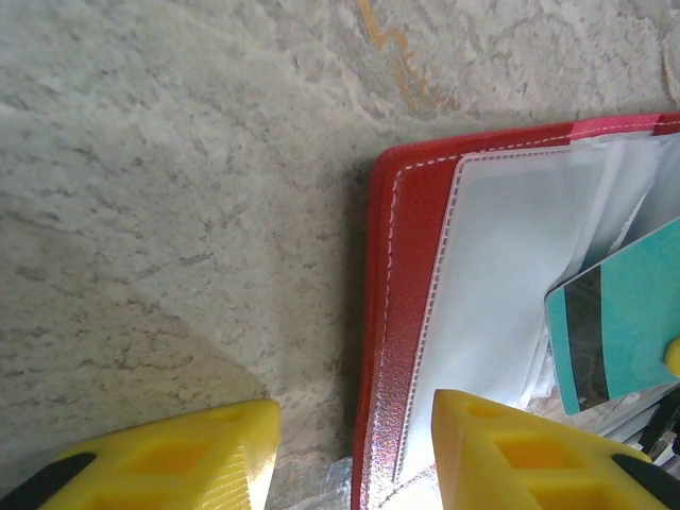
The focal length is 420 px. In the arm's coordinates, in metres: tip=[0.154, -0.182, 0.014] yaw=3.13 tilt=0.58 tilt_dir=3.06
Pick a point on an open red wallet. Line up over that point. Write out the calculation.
Open red wallet: at (383, 319)
Going straight down, the gripper lands at: (333, 391)
Gap right in the image ≈ 0.008 m
Gap up in the image ≈ 0.022 m
Image right, in the arm's axes = (cos(yaw), sin(yaw)) = (cos(3.13), sin(3.13)) = (-1.000, 0.012)
Image up, in the arm's axes = (-sin(yaw), cos(yaw)) = (-0.012, -1.000)
Move = gap right × image right + gap up × image up = 0.008 × (-1.000, 0.012) + 0.022 × (-0.012, -1.000) = (-0.008, -0.022) m
Goal = tip + move = (0.154, -0.182) + (-0.008, -0.022) = (0.146, -0.204) m
Distance to move = √((-0.008)² + (-0.022)²) = 0.023 m
Already lined up (within 0.02 m)? 0.023 ≥ 0.02, so no
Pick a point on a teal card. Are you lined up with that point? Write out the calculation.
Teal card: at (627, 313)
Going straight down, the gripper lands at: (333, 391)
Gap right in the image ≈ 0.110 m
Gap up in the image ≈ -0.013 m (measured in the arm's xy plane; from this camera angle, the point appears above the landing spot)
Image right, in the arm's axes = (cos(yaw), sin(yaw)) = (cos(3.13), sin(3.13)) = (-1.000, 0.012)
Image up, in the arm's axes = (-sin(yaw), cos(yaw)) = (-0.012, -1.000)
Move = gap right × image right + gap up × image up = 0.110 × (-1.000, 0.012) + (-0.013) × (-0.012, -1.000) = (-0.110, 0.014) m
Goal = tip + move = (0.154, -0.182) + (-0.110, 0.014) = (0.044, -0.168) m
Distance to move = √((-0.110)² + 0.014²) = 0.111 m
Lined up (within 0.02 m)? 0.111 ≥ 0.02, so no
